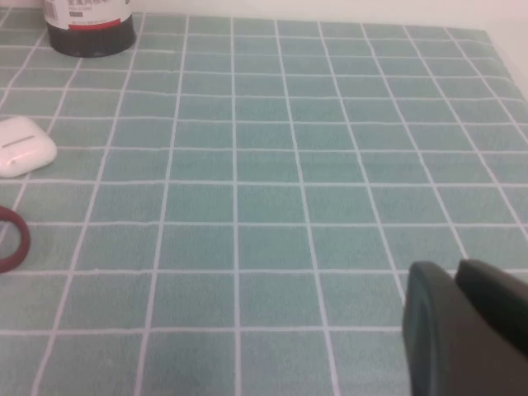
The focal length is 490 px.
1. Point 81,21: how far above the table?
28mm.
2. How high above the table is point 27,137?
18mm.
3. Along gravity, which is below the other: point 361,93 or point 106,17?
Point 361,93.
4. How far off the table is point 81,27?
23mm.
